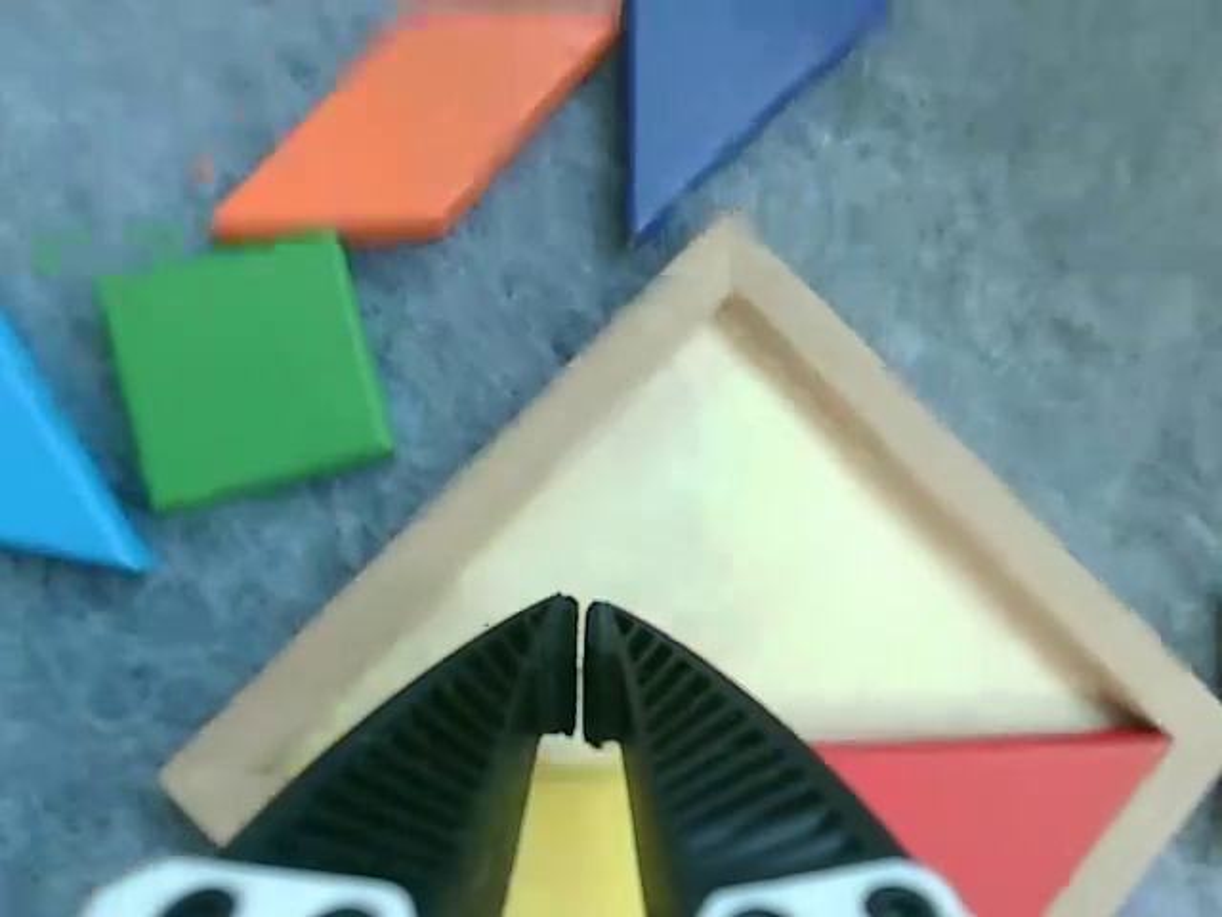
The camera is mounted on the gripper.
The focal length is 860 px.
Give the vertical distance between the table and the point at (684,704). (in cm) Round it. 4
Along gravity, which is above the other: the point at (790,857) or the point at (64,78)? point at (790,857)
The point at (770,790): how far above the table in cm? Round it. 5
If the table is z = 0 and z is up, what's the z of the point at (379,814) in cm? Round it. 5
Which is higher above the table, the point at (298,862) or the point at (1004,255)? point at (298,862)
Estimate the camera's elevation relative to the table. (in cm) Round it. 14
